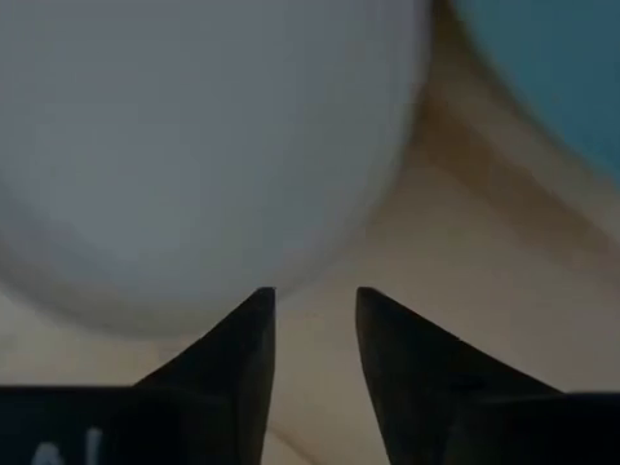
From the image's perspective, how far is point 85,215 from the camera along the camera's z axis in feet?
0.502

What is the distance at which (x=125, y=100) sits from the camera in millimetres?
133

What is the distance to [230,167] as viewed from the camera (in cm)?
13.4

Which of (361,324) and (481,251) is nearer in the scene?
(361,324)

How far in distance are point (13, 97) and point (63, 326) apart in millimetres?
96

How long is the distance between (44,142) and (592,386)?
202mm

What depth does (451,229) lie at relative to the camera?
0.416ft

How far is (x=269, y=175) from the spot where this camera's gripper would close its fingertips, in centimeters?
4.8

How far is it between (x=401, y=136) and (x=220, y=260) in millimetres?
74

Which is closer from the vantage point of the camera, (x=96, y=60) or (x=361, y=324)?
(x=361, y=324)

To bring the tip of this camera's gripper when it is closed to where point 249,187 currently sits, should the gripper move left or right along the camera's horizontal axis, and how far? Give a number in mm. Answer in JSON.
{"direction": "left", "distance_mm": 23}

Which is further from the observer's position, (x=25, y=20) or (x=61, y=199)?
(x=61, y=199)

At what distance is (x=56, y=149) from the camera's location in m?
0.145

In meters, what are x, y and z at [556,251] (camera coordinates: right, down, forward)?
(0.070, 0.005, 0.123)

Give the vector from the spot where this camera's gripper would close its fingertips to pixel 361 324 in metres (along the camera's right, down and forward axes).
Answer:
(0.009, 0.002, -0.007)

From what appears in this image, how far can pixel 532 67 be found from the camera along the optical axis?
0.106 m

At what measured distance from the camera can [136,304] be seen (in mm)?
163

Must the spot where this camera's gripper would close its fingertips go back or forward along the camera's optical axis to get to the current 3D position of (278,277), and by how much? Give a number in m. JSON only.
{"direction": "forward", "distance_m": 0.035}

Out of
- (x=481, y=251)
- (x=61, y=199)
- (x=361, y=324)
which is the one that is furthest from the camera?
(x=61, y=199)

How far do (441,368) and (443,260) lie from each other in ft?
0.228

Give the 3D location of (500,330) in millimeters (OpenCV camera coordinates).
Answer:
(60, 31, 135)

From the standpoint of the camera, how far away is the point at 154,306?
162 millimetres

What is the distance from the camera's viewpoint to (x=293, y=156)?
12.8 centimetres

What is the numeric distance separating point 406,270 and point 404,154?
3.7 centimetres

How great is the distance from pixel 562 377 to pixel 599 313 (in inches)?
0.99

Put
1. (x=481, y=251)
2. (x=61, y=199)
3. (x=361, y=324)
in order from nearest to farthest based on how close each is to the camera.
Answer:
(x=361, y=324), (x=481, y=251), (x=61, y=199)

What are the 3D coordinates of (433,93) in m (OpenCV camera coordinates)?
(0.033, -0.037, 0.115)
